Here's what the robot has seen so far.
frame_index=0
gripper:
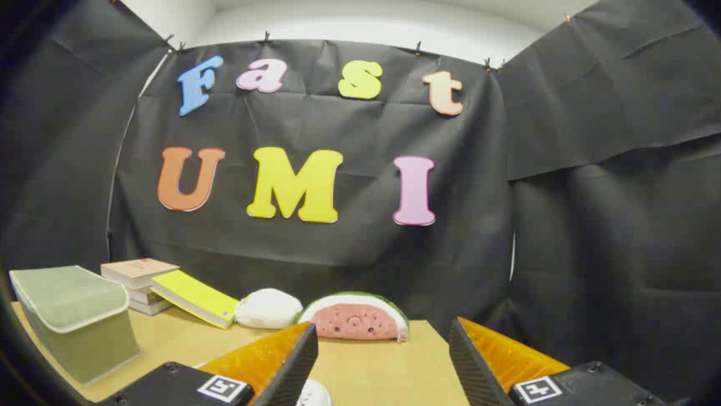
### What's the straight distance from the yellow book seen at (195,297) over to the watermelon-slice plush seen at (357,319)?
46.5cm.

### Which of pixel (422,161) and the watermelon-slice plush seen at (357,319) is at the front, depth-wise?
The watermelon-slice plush seen at (357,319).

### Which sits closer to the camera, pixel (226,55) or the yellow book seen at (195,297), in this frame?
The yellow book seen at (195,297).

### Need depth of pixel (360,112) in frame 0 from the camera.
110.3cm.

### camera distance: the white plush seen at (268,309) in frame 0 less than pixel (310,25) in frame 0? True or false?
True.

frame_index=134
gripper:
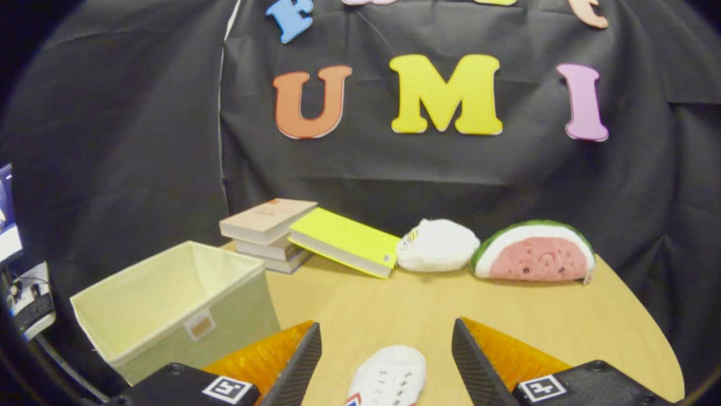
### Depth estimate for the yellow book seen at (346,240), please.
63.0cm.

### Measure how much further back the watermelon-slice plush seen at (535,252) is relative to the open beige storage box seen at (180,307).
10.9cm.

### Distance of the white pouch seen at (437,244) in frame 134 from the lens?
57.3cm.

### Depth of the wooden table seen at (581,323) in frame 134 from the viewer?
30.1cm.

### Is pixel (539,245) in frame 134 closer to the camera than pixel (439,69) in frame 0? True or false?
True.

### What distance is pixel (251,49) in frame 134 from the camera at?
95.5cm.

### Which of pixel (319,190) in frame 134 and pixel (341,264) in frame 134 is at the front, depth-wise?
Pixel (341,264) in frame 134.

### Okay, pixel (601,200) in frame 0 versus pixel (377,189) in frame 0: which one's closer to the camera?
Pixel (601,200) in frame 0.

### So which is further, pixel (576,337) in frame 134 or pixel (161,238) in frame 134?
Pixel (161,238) in frame 134.

